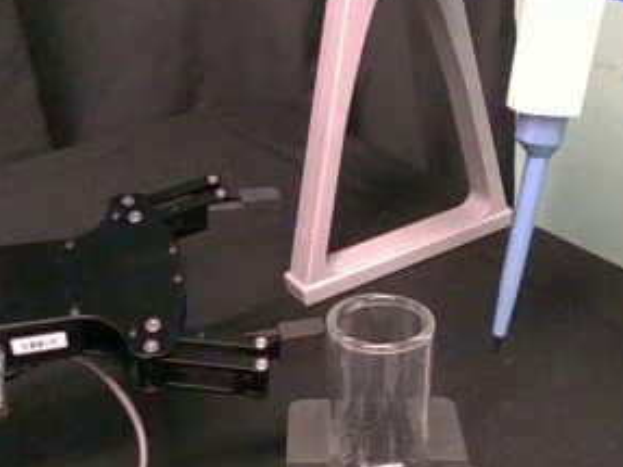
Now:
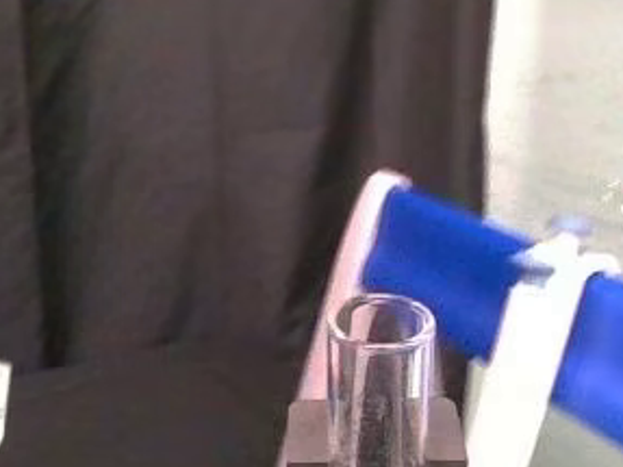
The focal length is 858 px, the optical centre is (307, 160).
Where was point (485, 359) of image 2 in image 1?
out of view
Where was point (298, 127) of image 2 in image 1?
out of view
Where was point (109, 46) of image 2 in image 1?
out of view
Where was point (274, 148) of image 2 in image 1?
out of view
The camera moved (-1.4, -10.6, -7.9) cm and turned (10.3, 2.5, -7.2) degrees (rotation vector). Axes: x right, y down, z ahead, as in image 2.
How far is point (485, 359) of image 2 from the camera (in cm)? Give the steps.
Match in image 1: out of view, so can't triangulate
Estimated depth ≈ 45.5 cm
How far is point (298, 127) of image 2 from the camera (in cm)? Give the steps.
Match in image 1: out of view, so can't triangulate
Estimated depth ≈ 88.6 cm
